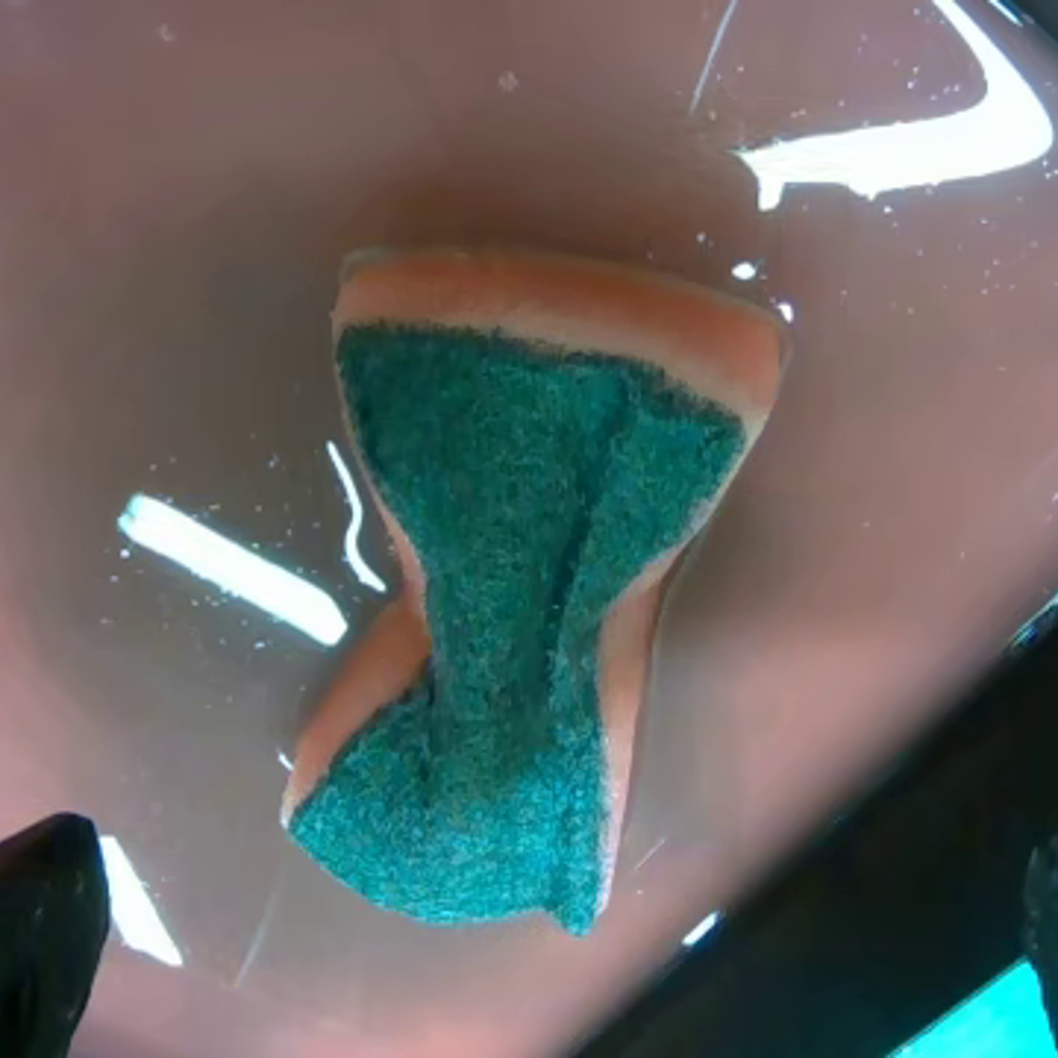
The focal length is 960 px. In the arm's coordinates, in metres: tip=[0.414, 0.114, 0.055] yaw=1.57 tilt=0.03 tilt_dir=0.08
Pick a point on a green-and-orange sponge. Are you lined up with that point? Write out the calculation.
Green-and-orange sponge: at (512, 592)
Where the gripper would land: (563, 697)
Gap right in the picture ≈ -0.006 m
Gap up in the picture ≈ 0.016 m
Picture right, in the arm's axes = (cos(yaw), sin(yaw)) = (cos(1.57), sin(1.57)) = (0.001, 1.000)
Picture up, in the arm's axes = (-sin(yaw), cos(yaw)) = (-1.000, 0.001)
Move = gap right × picture right + gap up × picture up = -0.006 × (0.001, 1.000) + 0.016 × (-1.000, 0.001) = (-0.016, -0.006) m
Goal = tip + move = (0.414, 0.114) + (-0.016, -0.006) = (0.398, 0.108) m
Length of the move = √((-0.016)² + (-0.006)²) = 0.017 m
Lined up (within 0.02 m)? 0.017 < 0.02, so yes
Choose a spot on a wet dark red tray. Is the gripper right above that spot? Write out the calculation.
Wet dark red tray: at (13, 442)
Where the gripper would land: (563, 697)
Gap right in the picture ≈ -0.078 m
Gap up in the picture ≈ 0.023 m
Picture right, in the arm's axes = (cos(yaw), sin(yaw)) = (cos(1.57), sin(1.57)) = (0.001, 1.000)
Picture up, in the arm's axes = (-sin(yaw), cos(yaw)) = (-1.000, 0.001)
Move = gap right × picture right + gap up × picture up = -0.078 × (0.001, 1.000) + 0.023 × (-1.000, 0.001) = (-0.023, -0.078) m
Goal = tip + move = (0.414, 0.114) + (-0.023, -0.078) = (0.391, 0.036) m
Length of the move = √((-0.023)² + (-0.078)²) = 0.081 m
Lined up (within 0.02 m)? 0.081 ≥ 0.02, so no
